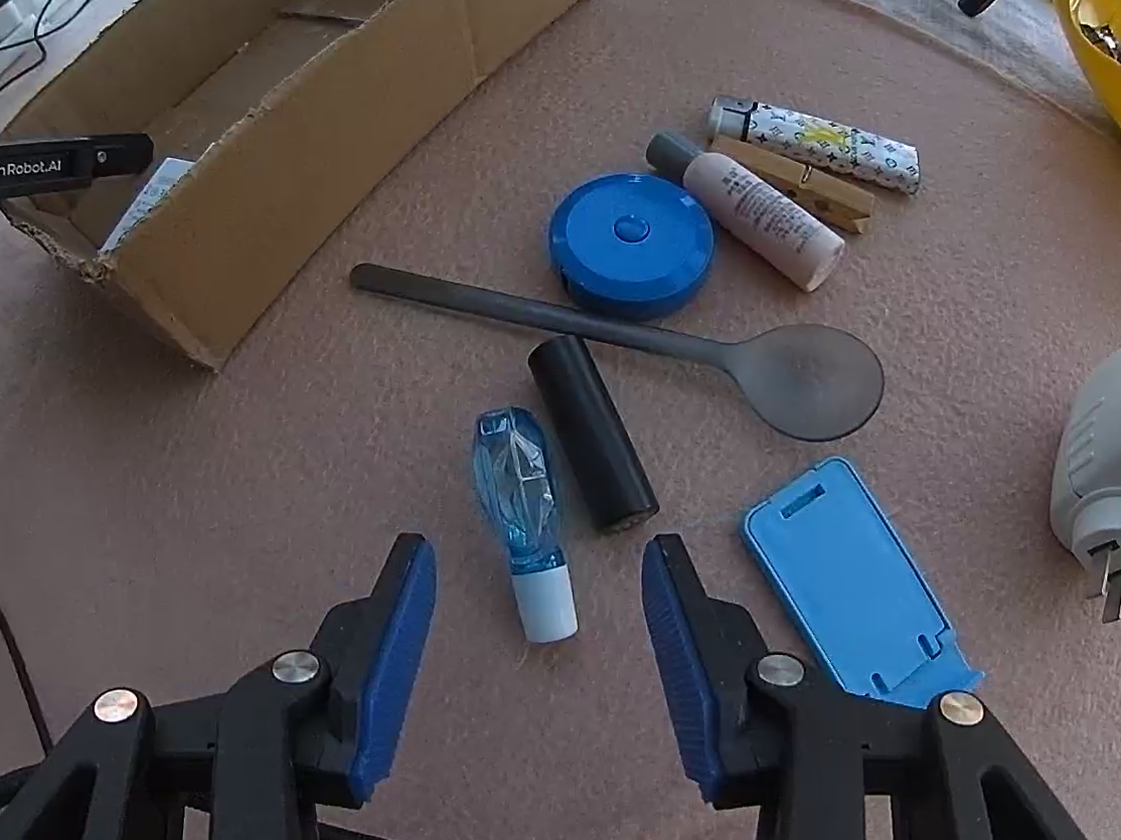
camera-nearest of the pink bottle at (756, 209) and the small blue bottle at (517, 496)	small blue bottle
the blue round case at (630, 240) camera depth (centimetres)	17.5
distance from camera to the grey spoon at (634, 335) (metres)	0.169
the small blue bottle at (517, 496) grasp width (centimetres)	1.5
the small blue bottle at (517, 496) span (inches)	2.2
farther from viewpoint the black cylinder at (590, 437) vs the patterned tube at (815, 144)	patterned tube
